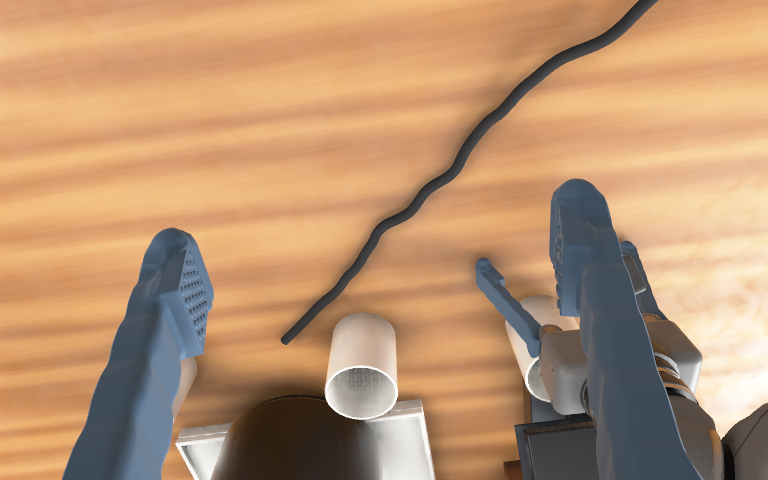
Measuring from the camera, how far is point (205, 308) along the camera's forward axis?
16.6cm

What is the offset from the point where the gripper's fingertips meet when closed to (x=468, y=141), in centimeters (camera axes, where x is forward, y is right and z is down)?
(24.3, 7.7, -8.7)

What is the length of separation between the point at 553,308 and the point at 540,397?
88 millimetres

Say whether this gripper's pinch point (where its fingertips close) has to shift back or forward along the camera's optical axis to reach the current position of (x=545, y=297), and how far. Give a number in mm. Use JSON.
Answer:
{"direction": "forward", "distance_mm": 326}

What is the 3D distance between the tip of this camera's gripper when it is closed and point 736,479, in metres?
0.215

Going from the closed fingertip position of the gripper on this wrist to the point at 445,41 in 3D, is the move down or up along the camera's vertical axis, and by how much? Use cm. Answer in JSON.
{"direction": "up", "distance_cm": 16.2}

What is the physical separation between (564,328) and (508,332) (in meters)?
0.068

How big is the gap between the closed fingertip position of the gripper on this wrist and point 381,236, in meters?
0.298

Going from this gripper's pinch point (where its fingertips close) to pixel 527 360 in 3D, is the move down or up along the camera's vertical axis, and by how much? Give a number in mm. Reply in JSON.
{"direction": "down", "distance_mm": 112}

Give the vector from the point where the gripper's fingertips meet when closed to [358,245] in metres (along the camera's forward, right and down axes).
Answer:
(0.302, -0.022, 0.005)

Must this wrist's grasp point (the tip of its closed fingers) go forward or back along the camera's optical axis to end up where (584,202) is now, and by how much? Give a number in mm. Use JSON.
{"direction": "back", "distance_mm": 25}

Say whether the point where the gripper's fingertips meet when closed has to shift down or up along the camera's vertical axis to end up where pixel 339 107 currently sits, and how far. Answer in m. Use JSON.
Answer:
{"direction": "up", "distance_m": 0.115}

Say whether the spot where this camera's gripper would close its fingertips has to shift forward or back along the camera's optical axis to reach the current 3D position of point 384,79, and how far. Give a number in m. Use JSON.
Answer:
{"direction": "forward", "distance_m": 0.229}

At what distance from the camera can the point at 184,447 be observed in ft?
1.927

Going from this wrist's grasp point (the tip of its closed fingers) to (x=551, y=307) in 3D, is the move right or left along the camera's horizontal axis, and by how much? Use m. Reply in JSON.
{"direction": "right", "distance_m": 0.173}

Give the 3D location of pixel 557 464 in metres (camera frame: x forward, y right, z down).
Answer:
(0.424, 0.153, 0.198)

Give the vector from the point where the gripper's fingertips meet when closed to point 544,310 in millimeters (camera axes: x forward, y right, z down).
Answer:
(307, 165, 70)

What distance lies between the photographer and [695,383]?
33.3 centimetres

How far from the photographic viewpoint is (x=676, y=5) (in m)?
0.380

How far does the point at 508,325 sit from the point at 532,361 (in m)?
0.072
